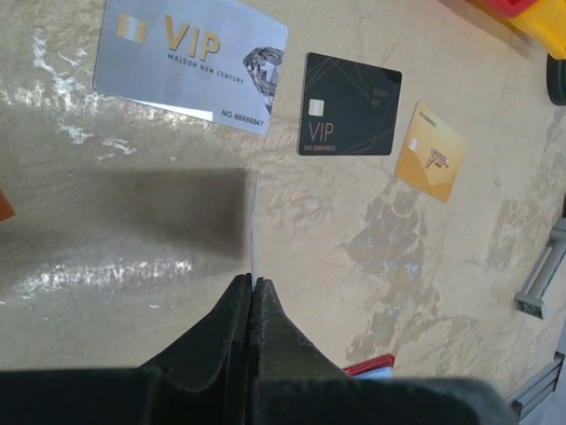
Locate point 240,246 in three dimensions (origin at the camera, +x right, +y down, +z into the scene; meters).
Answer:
(-0.022, 0.018, 0.219)

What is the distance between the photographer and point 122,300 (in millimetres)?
182

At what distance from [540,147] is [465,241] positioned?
0.164m

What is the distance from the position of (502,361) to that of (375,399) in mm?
617

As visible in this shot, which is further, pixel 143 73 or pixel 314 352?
pixel 143 73

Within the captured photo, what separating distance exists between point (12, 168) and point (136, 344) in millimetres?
94

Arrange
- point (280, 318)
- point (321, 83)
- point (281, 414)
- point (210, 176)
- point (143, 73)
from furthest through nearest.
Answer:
point (321, 83) → point (210, 176) → point (143, 73) → point (280, 318) → point (281, 414)

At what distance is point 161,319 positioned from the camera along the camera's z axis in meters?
0.198

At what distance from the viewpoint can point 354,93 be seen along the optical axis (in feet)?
0.810

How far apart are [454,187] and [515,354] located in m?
0.364

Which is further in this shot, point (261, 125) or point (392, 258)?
point (392, 258)

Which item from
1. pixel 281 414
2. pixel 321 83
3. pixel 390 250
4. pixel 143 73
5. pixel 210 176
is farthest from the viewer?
pixel 390 250

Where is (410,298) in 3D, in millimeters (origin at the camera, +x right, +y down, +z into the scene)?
(105, 71, 348)

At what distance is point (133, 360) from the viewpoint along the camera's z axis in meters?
0.193

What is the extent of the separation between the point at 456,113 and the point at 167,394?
33.7cm

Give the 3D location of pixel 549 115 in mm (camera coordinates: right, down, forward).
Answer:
(288, -104, 455)

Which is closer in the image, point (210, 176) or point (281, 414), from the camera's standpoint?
point (281, 414)

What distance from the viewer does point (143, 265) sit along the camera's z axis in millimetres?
185

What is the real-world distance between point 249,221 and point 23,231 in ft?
0.338

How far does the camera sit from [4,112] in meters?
0.139

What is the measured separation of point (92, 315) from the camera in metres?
0.175

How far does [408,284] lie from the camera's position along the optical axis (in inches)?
13.37

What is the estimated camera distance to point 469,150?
0.354 meters
